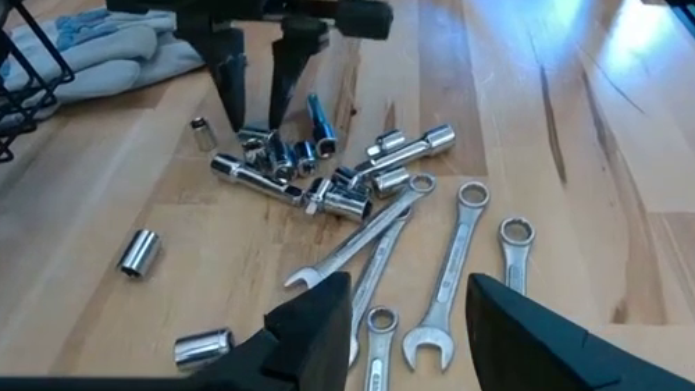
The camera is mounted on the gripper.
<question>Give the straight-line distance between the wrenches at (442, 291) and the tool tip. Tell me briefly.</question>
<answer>The wrenches at (442, 291) lies roughly 134 mm from the fingertips.</answer>
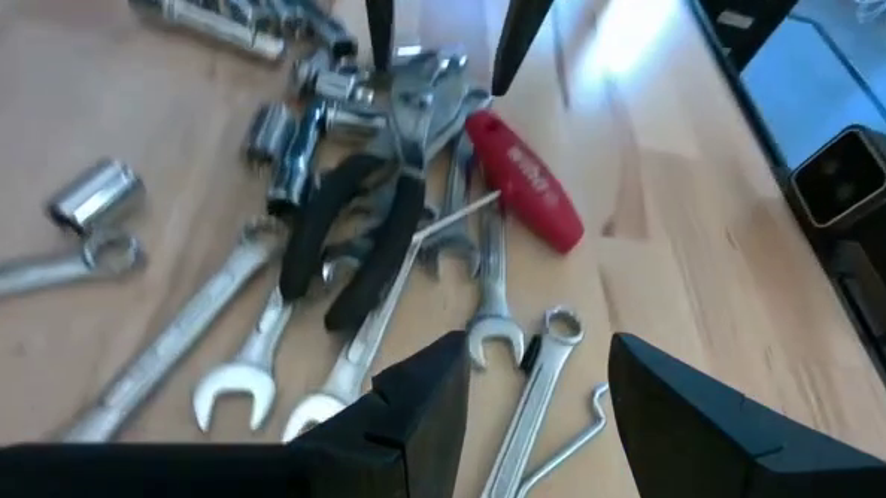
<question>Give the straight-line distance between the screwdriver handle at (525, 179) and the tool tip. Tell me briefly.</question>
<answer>The screwdriver handle at (525, 179) lies roughly 121 mm from the fingertips.</answer>
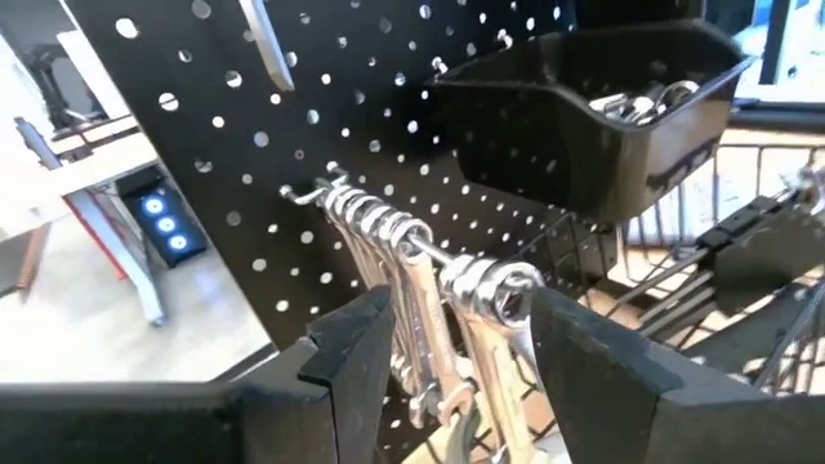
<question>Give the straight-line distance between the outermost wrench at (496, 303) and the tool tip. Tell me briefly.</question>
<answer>The outermost wrench at (496, 303) lies roughly 12 mm from the fingertips.</answer>
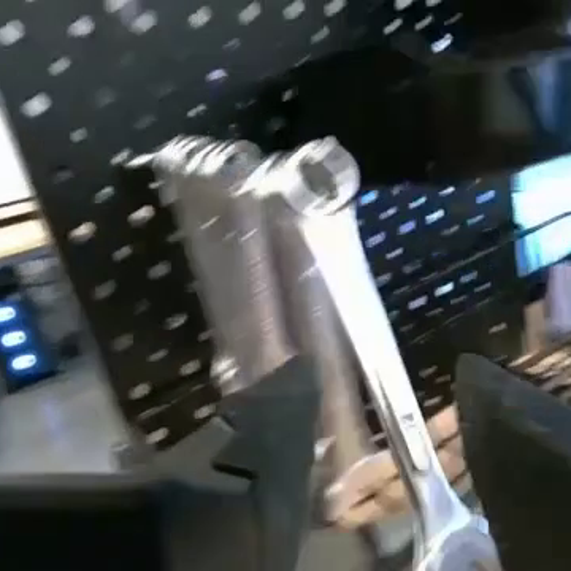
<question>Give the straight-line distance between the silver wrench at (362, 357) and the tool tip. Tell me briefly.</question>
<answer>The silver wrench at (362, 357) lies roughly 45 mm from the fingertips.</answer>
